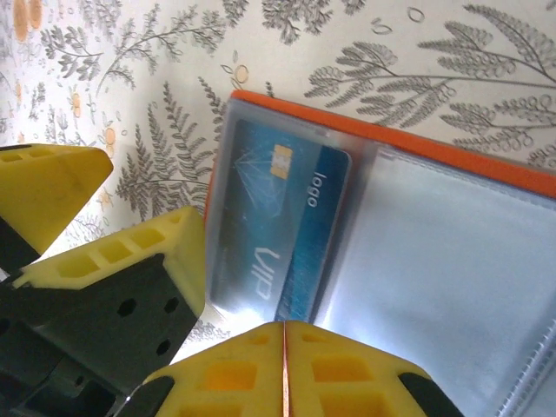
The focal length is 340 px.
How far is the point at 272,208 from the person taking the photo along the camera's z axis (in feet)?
0.430

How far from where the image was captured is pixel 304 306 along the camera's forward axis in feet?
0.420

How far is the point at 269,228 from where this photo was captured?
13.3 centimetres

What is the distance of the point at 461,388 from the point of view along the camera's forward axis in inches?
3.79

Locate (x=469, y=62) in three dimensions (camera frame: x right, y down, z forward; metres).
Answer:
(0.051, -0.040, 0.091)

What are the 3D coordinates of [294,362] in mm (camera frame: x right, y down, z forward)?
(3, 31, 68)

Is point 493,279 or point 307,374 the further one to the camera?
point 493,279

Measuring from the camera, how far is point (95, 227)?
0.839 feet

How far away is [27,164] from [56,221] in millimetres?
34

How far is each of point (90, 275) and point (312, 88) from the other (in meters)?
0.095

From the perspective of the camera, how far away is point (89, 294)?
0.091 metres

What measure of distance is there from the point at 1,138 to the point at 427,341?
1.599 ft

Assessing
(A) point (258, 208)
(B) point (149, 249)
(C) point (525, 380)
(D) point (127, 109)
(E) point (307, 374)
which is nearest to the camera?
(E) point (307, 374)

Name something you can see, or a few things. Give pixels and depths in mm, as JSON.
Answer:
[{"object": "holder", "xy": [451, 251], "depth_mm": 94}]

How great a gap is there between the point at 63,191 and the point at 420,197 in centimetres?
17.4

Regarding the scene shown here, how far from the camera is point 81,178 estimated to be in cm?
18.1

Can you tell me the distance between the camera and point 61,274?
98mm

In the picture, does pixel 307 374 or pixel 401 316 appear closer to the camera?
pixel 307 374
